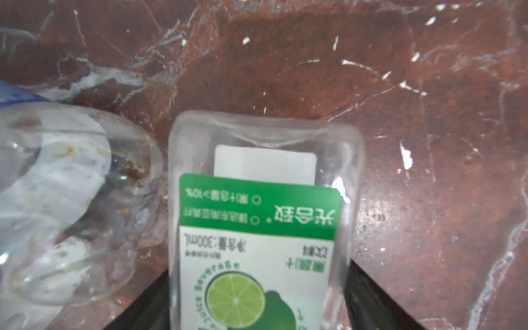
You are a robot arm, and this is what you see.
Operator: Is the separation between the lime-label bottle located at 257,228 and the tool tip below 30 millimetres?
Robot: Nope
